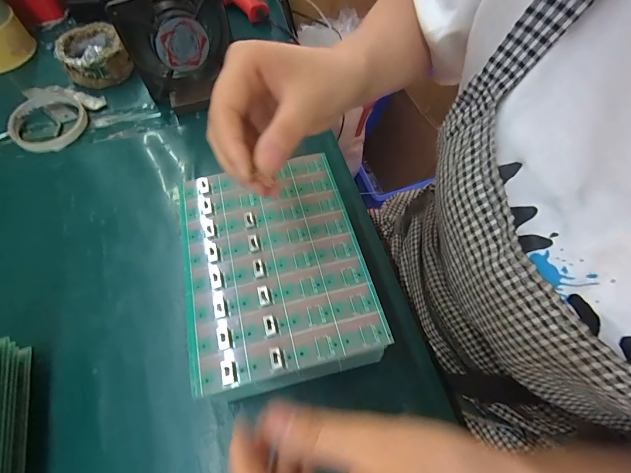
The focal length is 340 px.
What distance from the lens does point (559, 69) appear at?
182 mm

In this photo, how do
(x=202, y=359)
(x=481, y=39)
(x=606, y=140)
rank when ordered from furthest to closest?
(x=481, y=39) → (x=202, y=359) → (x=606, y=140)

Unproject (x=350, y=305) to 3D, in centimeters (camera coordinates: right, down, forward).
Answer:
(2.3, 4.7, 23.0)

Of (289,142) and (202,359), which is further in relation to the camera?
(202,359)

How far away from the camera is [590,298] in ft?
0.54

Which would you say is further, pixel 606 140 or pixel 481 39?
pixel 481 39

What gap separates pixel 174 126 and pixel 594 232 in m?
0.42

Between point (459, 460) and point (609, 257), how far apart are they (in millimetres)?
120

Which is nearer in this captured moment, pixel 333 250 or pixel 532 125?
pixel 532 125

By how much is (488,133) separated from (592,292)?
10.2 cm

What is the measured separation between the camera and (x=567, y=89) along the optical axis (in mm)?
181

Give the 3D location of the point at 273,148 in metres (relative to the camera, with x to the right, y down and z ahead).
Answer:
(-0.022, -0.047, 0.181)

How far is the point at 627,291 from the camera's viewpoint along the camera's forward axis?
0.15 metres

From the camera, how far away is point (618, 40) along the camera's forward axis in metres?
0.16

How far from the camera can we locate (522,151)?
0.20 m

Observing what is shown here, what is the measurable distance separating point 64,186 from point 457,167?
39.6 cm

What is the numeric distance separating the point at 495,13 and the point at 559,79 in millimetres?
82

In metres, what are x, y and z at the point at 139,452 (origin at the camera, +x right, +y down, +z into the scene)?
(-0.131, 0.160, 0.251)

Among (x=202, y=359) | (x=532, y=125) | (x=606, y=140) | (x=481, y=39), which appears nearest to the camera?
(x=606, y=140)

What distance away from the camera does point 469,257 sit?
0.708ft

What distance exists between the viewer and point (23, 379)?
0.900 ft

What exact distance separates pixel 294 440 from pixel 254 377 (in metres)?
0.06

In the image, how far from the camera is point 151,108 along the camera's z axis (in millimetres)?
431
